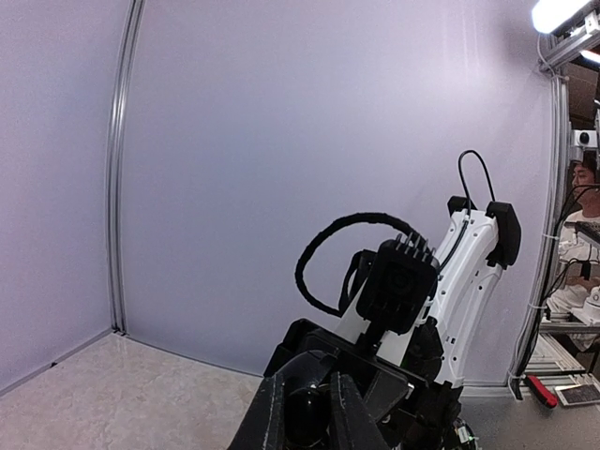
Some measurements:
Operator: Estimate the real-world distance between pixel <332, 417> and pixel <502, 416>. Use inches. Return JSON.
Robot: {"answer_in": 27}
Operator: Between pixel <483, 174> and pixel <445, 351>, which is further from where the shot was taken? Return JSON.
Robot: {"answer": "pixel <483, 174>"}
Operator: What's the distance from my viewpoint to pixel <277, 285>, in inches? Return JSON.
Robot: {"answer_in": 28}
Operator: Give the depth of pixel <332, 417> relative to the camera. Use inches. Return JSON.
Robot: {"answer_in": 3}
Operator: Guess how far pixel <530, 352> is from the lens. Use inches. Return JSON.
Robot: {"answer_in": 22}
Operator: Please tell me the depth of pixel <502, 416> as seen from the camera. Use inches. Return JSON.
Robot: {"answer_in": 20}
